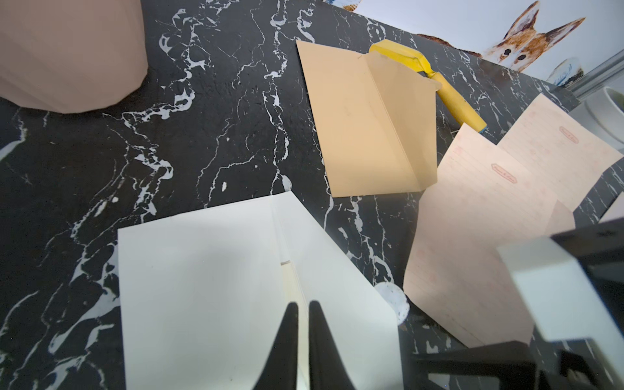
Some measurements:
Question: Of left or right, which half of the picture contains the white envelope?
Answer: left

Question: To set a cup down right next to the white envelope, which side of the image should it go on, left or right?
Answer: left

